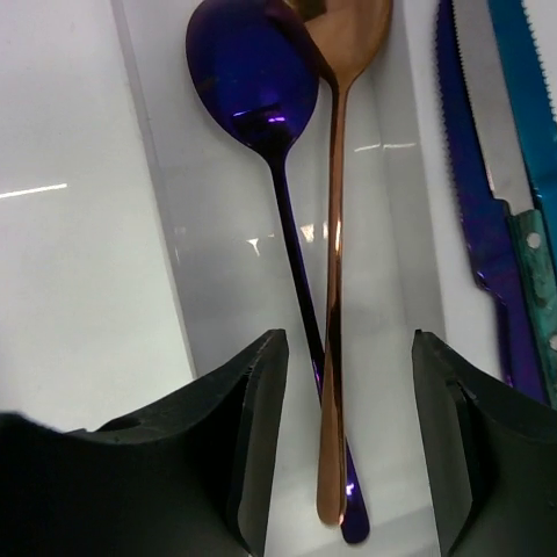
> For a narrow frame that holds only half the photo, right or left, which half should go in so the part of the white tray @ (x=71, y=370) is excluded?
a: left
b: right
b: right
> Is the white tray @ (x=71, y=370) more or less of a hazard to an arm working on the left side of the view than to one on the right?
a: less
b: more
b: more
